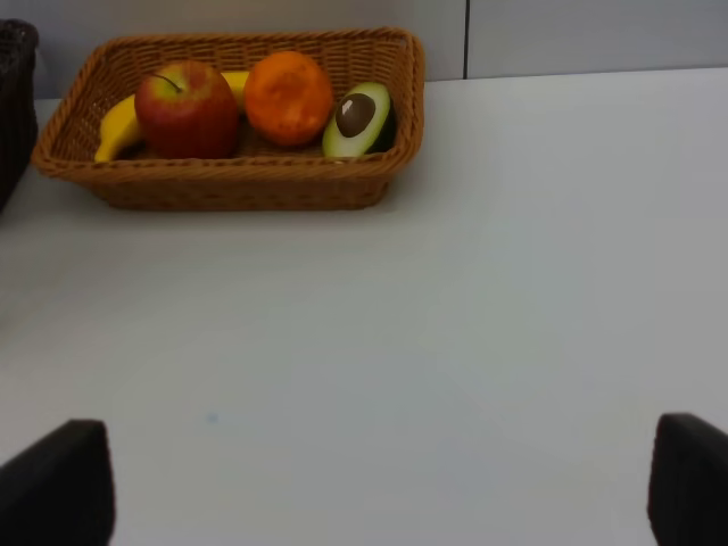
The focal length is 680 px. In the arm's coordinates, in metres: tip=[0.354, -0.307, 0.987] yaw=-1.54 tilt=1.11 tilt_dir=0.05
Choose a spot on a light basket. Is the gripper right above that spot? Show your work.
Light basket: at (240, 185)
Spot straight below the gripper: below the image
Error right in the image ≈ -0.105 m
Error up in the image ≈ 0.337 m
Image right, in the arm's axes = (cos(yaw), sin(yaw)) = (cos(-1.54), sin(-1.54)) = (0.031, -1.000)
Image up, in the arm's axes = (-sin(yaw), cos(yaw)) = (1.000, 0.031)
Move = error right · image right + error up · image up = -0.105 · (0.031, -1.000) + 0.337 · (1.000, 0.031) = (0.334, 0.115) m
Target = tip + move = (0.354, -0.307) + (0.334, 0.115) = (0.688, -0.192) m
Distance to move = √(0.334² + 0.115²) = 0.353 m
Lined up (within 0.02 m)? 0.353 ≥ 0.02, so no
